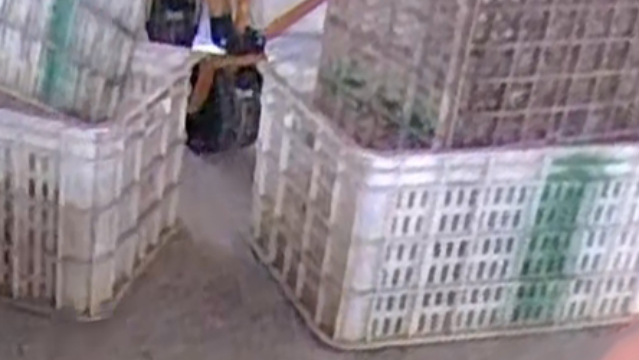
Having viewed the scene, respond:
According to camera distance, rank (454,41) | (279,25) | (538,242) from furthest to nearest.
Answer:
1. (279,25)
2. (538,242)
3. (454,41)

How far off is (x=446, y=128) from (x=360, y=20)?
215 mm

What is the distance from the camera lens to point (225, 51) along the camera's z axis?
191.6cm

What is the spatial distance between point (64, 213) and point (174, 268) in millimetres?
267

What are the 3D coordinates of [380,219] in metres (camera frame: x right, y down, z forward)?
(0.074, 0.049, 1.360)

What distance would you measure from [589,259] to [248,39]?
71.5 centimetres

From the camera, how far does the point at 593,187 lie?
1490mm

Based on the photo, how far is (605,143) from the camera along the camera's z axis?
1.472 meters

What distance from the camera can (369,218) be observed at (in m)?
1.362

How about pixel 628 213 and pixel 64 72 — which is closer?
pixel 64 72

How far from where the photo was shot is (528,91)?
4.577ft

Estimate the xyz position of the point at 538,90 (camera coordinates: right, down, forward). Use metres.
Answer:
(0.269, -0.111, 1.399)

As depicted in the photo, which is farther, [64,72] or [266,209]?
[266,209]

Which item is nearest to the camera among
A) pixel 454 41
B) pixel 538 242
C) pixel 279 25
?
pixel 454 41

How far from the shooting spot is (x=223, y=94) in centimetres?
184.3

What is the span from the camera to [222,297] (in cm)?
162.1

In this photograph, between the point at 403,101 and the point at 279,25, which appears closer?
the point at 403,101

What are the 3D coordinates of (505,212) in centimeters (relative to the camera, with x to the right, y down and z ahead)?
(23.7, 4.2, 144.2)

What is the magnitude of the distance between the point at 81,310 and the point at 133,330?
0.483ft

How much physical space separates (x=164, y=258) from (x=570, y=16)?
25.55 inches

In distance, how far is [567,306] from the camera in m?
1.557

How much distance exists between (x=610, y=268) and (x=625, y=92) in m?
0.246

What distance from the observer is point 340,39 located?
150.7 cm
